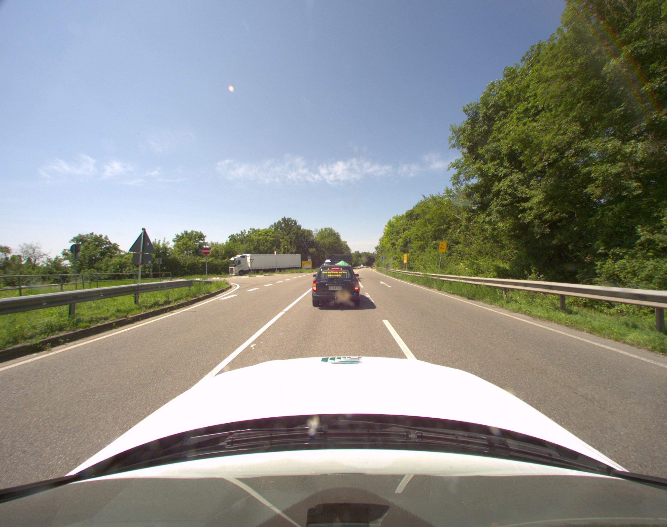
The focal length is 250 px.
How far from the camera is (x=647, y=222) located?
6581 millimetres

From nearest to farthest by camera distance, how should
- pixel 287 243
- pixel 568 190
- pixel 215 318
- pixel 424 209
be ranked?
pixel 215 318, pixel 568 190, pixel 424 209, pixel 287 243

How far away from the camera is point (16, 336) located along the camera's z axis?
4636 millimetres

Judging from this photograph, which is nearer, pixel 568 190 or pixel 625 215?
pixel 625 215

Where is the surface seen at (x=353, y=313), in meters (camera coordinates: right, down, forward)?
(0.46, 1.51, 7.49)

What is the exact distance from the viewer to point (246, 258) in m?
46.7

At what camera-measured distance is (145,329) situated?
5.90 metres

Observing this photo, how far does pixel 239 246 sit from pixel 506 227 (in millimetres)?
51701

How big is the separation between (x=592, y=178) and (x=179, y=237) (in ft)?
210

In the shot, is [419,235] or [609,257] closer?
[609,257]

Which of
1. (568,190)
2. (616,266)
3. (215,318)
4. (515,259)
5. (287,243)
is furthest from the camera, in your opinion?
(287,243)

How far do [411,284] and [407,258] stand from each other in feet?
48.7

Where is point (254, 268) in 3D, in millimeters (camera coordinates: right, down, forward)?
(-15944, 1197, 47362)

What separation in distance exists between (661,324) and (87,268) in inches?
2674

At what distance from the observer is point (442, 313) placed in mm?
7300

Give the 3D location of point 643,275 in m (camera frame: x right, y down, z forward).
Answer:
(8.24, 0.37, 6.74)

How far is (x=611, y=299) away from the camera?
195 inches

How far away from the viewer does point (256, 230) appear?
6441 cm

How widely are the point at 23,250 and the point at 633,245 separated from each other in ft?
284

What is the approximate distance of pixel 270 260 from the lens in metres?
50.6

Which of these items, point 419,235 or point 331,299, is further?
point 419,235

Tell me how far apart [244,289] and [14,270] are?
228 feet

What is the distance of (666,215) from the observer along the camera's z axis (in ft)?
19.9
